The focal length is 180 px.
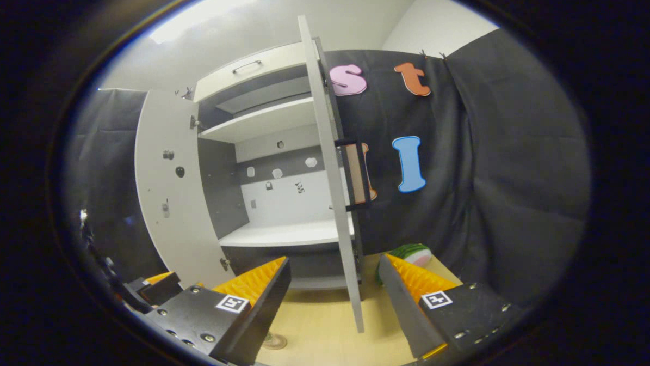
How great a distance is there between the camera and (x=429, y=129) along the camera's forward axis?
75.3 cm

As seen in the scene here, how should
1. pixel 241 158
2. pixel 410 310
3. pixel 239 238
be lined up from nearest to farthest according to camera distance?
pixel 410 310 → pixel 239 238 → pixel 241 158

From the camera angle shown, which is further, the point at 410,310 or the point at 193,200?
the point at 193,200

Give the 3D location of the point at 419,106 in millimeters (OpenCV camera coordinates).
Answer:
(487, -460, 737)

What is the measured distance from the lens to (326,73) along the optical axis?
41.8 cm

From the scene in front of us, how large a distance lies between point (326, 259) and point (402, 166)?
2.012 ft

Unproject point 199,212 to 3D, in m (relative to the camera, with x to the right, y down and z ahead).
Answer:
(-0.428, 0.108, 0.476)

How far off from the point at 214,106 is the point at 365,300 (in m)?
1.123

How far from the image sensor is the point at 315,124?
739 mm

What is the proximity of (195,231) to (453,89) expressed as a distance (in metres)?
1.468

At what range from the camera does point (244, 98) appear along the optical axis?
61.8 centimetres

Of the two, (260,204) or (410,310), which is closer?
(410,310)

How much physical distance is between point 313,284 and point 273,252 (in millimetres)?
319

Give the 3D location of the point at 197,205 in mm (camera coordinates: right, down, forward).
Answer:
(-431, 82, 471)

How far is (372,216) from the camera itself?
831 millimetres

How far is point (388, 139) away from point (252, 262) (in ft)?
3.052

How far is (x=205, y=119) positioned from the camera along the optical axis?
0.545 metres

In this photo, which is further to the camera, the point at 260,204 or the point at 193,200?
the point at 260,204

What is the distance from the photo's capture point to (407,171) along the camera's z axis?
78.7 centimetres

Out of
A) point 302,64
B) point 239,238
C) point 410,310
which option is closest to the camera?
point 410,310

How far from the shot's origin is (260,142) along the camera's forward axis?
2.528ft

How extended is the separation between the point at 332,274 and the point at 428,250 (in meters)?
0.420

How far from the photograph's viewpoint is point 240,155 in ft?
2.576
